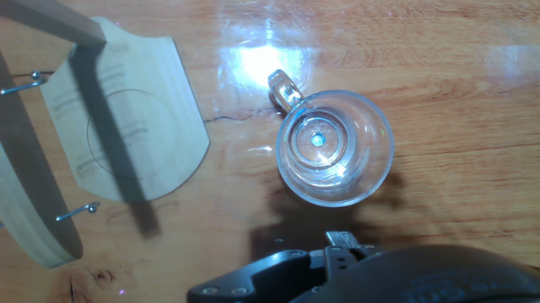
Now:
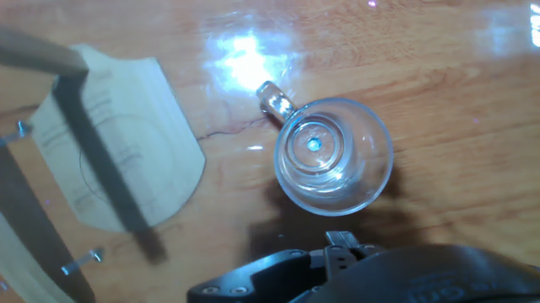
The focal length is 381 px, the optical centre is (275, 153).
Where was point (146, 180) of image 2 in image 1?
[149, 155]
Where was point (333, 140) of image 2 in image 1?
[337, 138]
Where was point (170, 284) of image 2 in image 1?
[161, 261]
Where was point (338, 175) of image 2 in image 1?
[339, 171]
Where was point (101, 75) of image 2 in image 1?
[118, 48]
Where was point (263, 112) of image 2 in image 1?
[272, 102]
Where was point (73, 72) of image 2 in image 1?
[91, 42]
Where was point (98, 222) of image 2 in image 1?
[97, 191]
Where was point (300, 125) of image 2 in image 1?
[306, 119]
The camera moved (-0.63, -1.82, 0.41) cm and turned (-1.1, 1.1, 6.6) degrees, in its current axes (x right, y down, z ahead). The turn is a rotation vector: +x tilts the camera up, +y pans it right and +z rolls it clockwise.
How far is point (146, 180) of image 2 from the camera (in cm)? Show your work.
Match in image 1: (149, 155)
Lens distortion: small
Without the rotation = (149, 155) rotated by (1.1, -1.1, -6.6) degrees = (142, 163)
Parallax in y = 163 − 180 = -17 px
Pixels from centre = 163 − 153 = 10 px
Depth = (focal length × move down − pixels from centre × move ahead) ÷ parallax = (381 × (-1.82) − 10 × 0.41) ÷ (-17) = (-693.42 − 4.1) ÷ (-17) = -697.52 ÷ (-17) = 41.0 cm
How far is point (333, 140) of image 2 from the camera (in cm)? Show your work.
Match in image 1: (337, 138)
Lens distortion: small
Without the rotation = (337, 138) rotated by (1.1, -1.1, -6.6) degrees = (327, 124)
Parallax in y = 124 − 140 = -16 px
Pixels from centre = 124 − 153 = -29 px
Depth = (focal length × move down − pixels from centre × move ahead) ÷ parallax = (381 × (-1.82) − (-29) × 0.41) ÷ (-16) = (-693.42 − (-11.89)) ÷ (-16) = -681.53 ÷ (-16) = 42.6 cm
